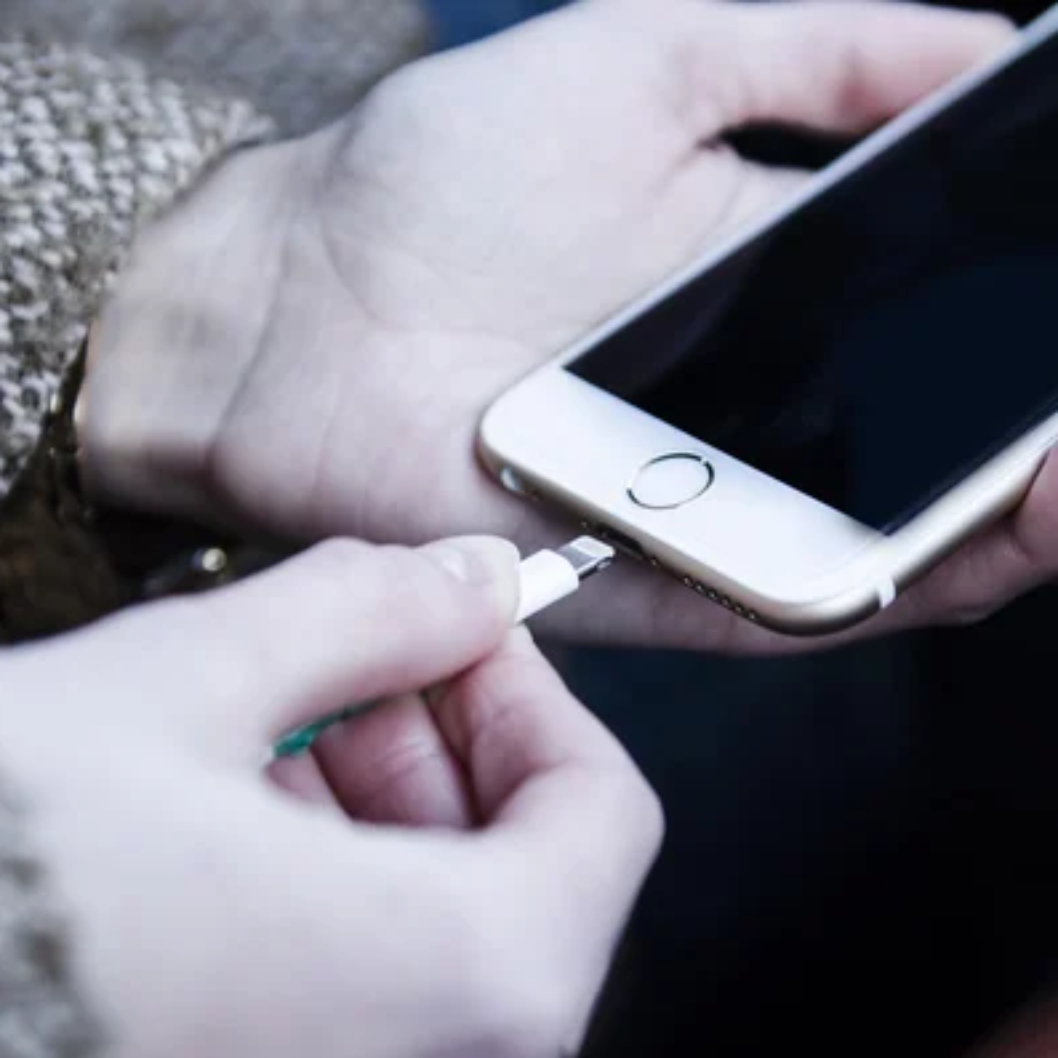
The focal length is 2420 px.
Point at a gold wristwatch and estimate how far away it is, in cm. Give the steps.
Position in the image: (89, 539)
Edge pixels: (3, 502), (227, 582)
Span in pixels = sqrt((227 - 3)^2 + (582 - 502)^2) = 238 px
Actual span ≈ 3.6 cm
Distance from the camera = focal length * actual span / span in pixels = 2420 * 3.6 / 238 = 36.6 cm
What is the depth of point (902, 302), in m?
0.338
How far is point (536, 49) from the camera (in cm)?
37.7
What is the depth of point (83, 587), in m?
0.370
